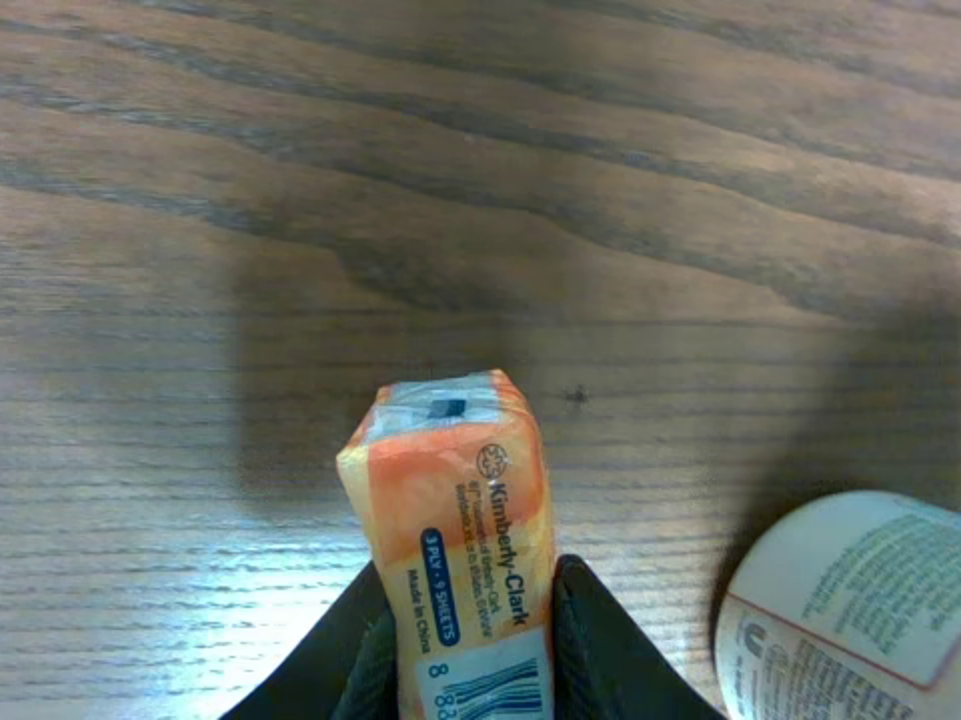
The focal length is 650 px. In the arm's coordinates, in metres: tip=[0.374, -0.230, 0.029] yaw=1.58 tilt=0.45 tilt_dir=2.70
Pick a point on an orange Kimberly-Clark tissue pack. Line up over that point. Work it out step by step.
Orange Kimberly-Clark tissue pack: at (455, 491)
Where the gripper would land: (463, 590)
Offset right in the image ≈ -0.004 m
Offset up in the image ≈ 0.019 m
Image right, in the arm's axes = (cos(yaw), sin(yaw)) = (cos(1.58), sin(1.58)) = (-0.009, 1.000)
Image up, in the arm's axes = (-sin(yaw), cos(yaw)) = (-1.000, -0.009)
Move = offset right × image right + offset up × image up = -0.004 × (-0.009, 1.000) + 0.019 × (-1.000, -0.009) = (-0.019, -0.004) m
New position = tip + move = (0.374, -0.230) + (-0.019, -0.004) = (0.355, -0.234) m
Distance to move = √((-0.019)² + (-0.004)²) = 0.019 m
Lined up already (within 0.02 m)? 0.019 < 0.02, so yes
